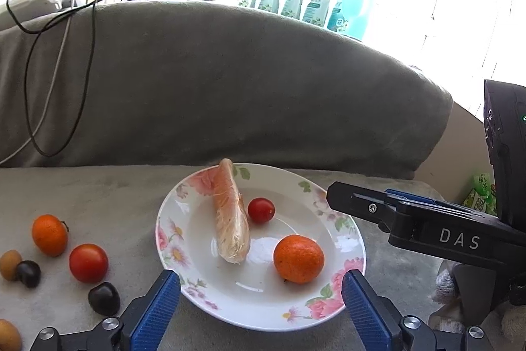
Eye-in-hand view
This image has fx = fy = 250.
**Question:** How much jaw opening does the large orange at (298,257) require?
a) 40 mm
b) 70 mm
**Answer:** a

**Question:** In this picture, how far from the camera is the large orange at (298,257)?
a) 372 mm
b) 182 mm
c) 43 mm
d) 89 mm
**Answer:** b

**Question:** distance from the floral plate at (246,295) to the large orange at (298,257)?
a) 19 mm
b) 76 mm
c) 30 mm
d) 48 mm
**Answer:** d

